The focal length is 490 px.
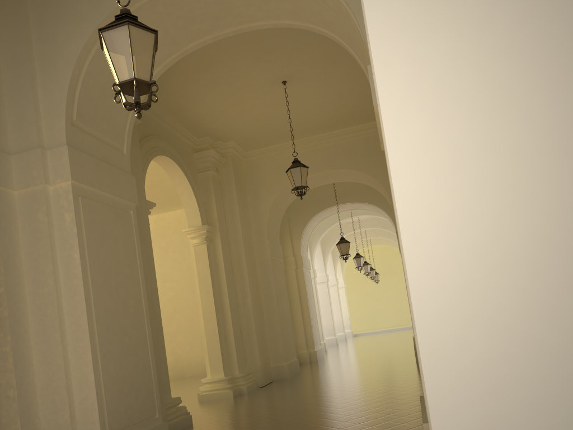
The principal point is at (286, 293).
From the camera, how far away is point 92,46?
19.4 feet

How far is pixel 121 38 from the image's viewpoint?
368cm

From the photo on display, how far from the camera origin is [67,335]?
18.8 ft

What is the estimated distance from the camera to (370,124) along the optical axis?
43.4ft

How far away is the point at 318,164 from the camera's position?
541 inches

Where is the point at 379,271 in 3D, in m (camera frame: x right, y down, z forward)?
(7.47, -1.77, 39.54)

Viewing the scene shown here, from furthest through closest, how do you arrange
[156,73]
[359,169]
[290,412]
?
[359,169] > [290,412] > [156,73]

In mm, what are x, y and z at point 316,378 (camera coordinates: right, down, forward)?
(810, 2272, 13021)

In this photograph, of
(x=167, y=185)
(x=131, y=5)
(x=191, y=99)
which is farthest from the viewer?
(x=167, y=185)

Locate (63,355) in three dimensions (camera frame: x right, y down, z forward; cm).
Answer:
(-256, 71, 563)

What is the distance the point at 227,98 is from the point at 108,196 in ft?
17.2

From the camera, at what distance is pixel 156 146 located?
10.5 metres

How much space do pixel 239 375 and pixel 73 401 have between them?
6658mm

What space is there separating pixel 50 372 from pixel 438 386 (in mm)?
6017

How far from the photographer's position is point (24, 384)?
5.53 metres

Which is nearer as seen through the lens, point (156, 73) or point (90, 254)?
point (90, 254)

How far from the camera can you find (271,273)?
45.9 feet

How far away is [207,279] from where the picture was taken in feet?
40.0

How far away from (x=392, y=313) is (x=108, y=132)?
34528 mm

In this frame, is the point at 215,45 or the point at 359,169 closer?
the point at 215,45

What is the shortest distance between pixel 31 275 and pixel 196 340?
1377 cm

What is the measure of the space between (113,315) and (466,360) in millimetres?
6229
